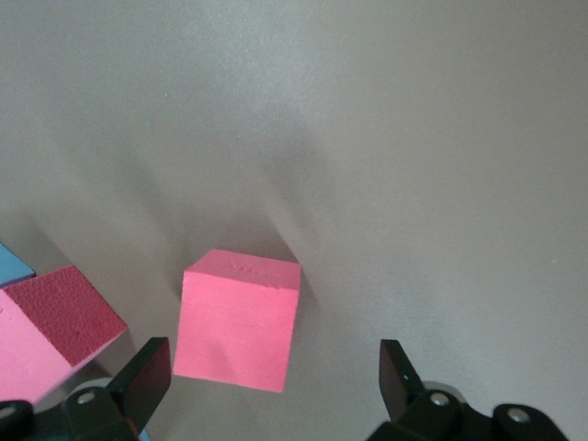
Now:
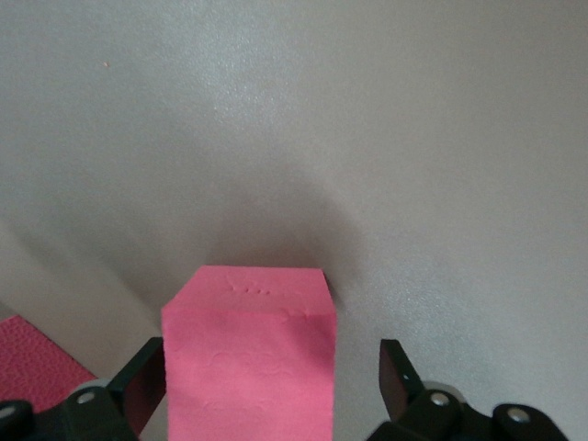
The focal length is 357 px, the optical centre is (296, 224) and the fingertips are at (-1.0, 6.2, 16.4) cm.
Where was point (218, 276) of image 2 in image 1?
[224, 257]
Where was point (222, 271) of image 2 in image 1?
[227, 254]
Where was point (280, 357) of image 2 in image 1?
[257, 315]
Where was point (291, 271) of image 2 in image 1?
[277, 262]
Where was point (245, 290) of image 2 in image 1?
[241, 268]
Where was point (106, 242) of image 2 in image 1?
[145, 221]
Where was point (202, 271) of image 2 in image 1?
[213, 252]
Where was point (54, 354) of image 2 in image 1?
[95, 297]
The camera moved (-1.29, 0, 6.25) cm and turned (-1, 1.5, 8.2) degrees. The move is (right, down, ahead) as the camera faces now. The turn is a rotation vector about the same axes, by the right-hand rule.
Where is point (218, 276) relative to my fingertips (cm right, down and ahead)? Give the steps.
Same point in image 1: (224, 257)
Lens distortion: small
Corrected for the turn = (224, 257) rotated by (1, -1.5, -8.2) degrees = (219, 262)
Disparity in y = 262 - 276 = -14 px
Pixels from centre = 262 - 224 = 38 px
Depth = (focal length · move down - pixels from centre · move ahead) / disparity = (357 · 0 - 38 · 6.25) / (-14) = (0 - 237.5) / (-14) = -237.5 / (-14) = 17.0 cm
Right of the camera = (x - centre x) · depth / focal length = (218 - 296) · 17.0 / 357 = -3.7 cm
Down from the camera = (y - centre y) · depth / focal length = (276 - 224) · 17.0 / 357 = 2.5 cm
Offset = (right, down, depth) - fingertips = (-3.7, 2.5, 17.0) - (-1.0, 6.2, 16.4) = (-2.7, -3.7, 0.6) cm
If I closed now, would that point be between the fingertips? no
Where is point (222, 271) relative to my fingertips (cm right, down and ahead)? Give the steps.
Same point in image 1: (227, 254)
Lens distortion: small
Corrected for the turn = (227, 254) rotated by (1, -1.5, -8.2) degrees = (222, 258)
Disparity in y = 258 - 271 = -13 px
Pixels from centre = 258 - 224 = 34 px
Depth = (focal length · move down - pixels from centre · move ahead) / disparity = (357 · 0 - 34 · 6.25) / (-13) = (0 - 212.5) / (-13) = -212.5 / (-13) = 16.3 cm
Right of the camera = (x - centre x) · depth / focal length = (222 - 296) · 16.3 / 357 = -3.4 cm
Down from the camera = (y - centre y) · depth / focal length = (271 - 224) · 16.3 / 357 = 2.1 cm
Offset = (right, down, depth) - fingertips = (-3.4, 2.1, 16.3) - (-1.0, 6.2, 16.4) = (-2.4, -4.1, -0.1) cm
If I closed now, would that point be between the fingertips? no
